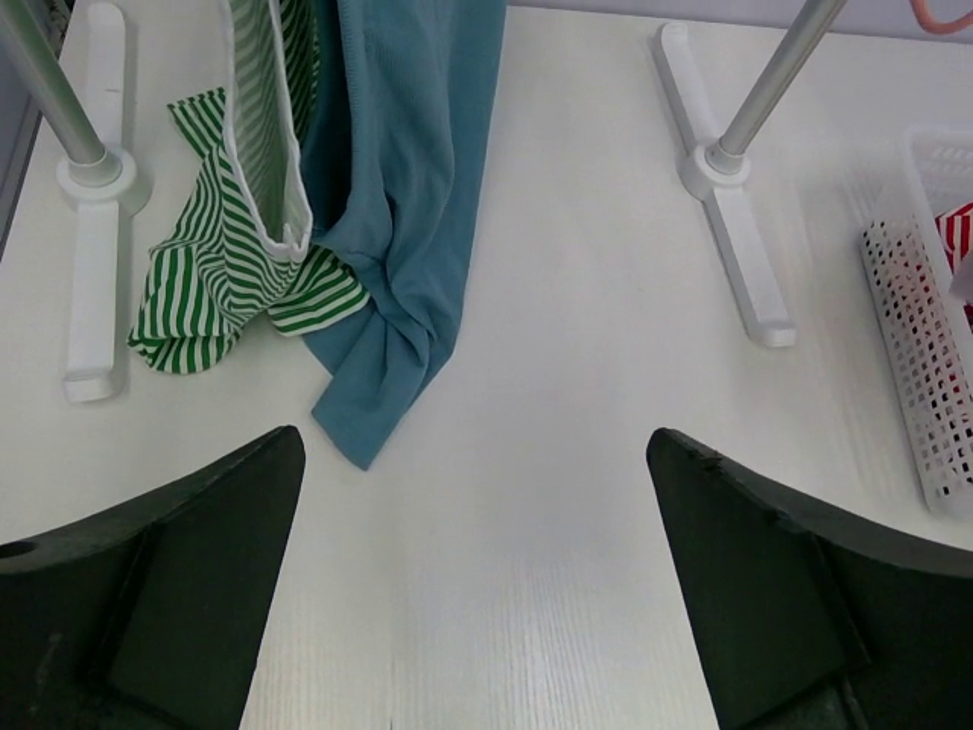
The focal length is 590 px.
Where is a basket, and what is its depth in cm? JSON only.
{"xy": [923, 323], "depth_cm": 46.4}
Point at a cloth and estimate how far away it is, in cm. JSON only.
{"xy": [406, 84], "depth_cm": 27.7}
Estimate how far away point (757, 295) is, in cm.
49.5
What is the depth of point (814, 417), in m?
0.479
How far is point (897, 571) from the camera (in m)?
0.066
